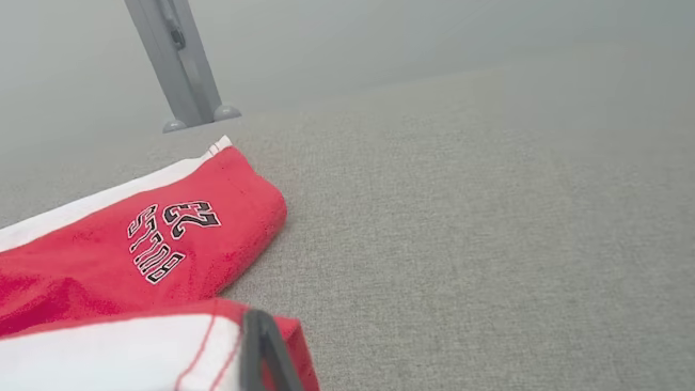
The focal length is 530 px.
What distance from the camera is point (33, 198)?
15.70 inches

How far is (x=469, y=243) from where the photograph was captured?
28.0 cm

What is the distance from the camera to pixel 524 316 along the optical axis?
0.241m

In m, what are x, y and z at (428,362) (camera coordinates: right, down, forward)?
(0.034, 0.070, 0.227)

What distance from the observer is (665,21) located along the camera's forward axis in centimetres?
69.6

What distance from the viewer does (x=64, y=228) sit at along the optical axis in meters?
0.329

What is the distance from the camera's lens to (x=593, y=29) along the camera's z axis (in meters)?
0.702

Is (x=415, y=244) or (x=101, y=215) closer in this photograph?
(x=415, y=244)

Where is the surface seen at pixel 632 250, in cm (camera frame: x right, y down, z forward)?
(12.4, 2.6, 26.5)

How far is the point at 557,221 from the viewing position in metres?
0.284

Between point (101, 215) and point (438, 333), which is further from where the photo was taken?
point (101, 215)

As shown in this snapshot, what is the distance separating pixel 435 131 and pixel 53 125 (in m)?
0.613

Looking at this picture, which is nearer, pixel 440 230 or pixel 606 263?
pixel 606 263

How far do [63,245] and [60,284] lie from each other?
58 millimetres

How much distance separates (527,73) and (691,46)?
0.325 feet

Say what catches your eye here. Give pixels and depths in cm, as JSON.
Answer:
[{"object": "garment", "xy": [49, 283], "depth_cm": 26.7}]

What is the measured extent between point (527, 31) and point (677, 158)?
425 millimetres

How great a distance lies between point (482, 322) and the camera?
24.0 centimetres
